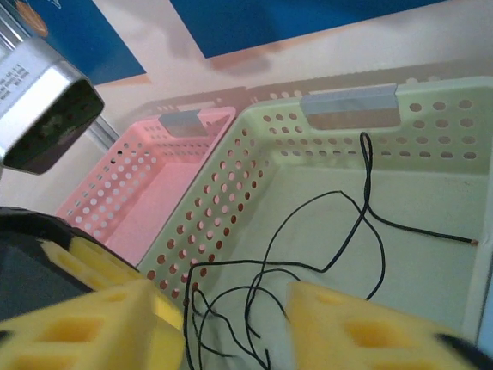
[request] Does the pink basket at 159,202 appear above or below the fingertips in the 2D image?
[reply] above
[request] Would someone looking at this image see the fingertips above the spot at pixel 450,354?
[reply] yes
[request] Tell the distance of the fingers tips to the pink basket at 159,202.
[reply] about 37.3 centimetres
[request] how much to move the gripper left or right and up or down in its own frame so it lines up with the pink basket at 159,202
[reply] left: 8.2 centimetres; down: 16.7 centimetres
